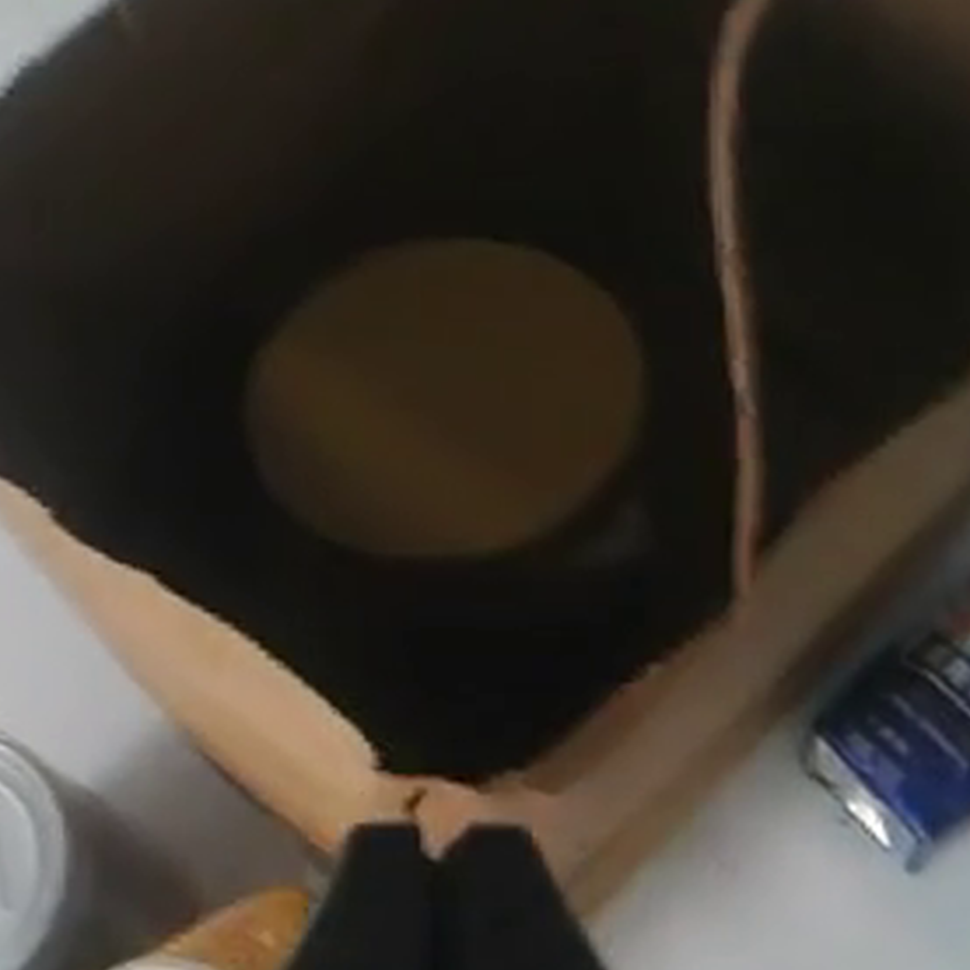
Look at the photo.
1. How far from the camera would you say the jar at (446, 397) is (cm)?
Approx. 39.4 centimetres
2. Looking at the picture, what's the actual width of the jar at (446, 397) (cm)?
Approx. 9.3 centimetres
